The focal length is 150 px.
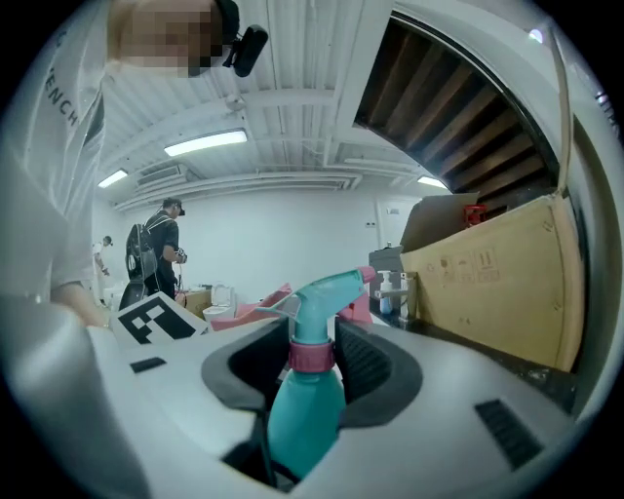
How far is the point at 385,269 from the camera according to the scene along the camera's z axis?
101.4 cm

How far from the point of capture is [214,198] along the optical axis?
2.498 meters

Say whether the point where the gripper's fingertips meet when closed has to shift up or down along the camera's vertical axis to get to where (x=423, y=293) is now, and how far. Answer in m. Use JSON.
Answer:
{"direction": "down", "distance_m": 0.100}

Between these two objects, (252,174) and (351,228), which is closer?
(252,174)

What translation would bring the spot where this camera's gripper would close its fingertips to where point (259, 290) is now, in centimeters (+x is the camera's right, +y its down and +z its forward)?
(-89.8, 69.5, 228.4)

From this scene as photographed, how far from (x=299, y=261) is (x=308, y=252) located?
21.2 cm

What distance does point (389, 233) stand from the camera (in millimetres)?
2604

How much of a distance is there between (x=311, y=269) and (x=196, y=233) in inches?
91.57

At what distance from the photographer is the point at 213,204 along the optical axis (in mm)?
2488

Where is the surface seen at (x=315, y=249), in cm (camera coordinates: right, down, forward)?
(4.8, 4.4, 251.3)

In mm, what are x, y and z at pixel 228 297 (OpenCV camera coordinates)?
(-1345, 808, 2107)

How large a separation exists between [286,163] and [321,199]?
908 millimetres

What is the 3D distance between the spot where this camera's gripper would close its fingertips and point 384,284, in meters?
0.531

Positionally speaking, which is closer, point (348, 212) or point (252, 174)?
point (252, 174)

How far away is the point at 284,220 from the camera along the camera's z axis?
8.331 feet

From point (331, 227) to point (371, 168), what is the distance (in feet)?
3.952

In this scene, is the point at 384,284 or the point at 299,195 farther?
the point at 299,195

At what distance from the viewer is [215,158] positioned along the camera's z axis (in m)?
2.007

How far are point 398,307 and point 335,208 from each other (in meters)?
2.304

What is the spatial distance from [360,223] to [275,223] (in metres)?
1.528

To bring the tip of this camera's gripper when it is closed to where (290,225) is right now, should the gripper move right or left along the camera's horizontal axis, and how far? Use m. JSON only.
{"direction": "left", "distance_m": 0.387}

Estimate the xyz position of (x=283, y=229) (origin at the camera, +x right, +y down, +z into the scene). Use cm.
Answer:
(-51.2, -31.3, 252.4)

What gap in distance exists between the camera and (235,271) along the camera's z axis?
7.883 ft

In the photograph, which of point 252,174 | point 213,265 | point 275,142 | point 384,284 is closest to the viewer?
point 384,284

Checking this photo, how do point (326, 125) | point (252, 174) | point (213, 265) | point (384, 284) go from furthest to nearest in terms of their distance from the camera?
point (213, 265), point (252, 174), point (326, 125), point (384, 284)

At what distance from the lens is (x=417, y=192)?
2745mm

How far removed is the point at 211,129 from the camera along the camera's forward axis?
55.37 inches
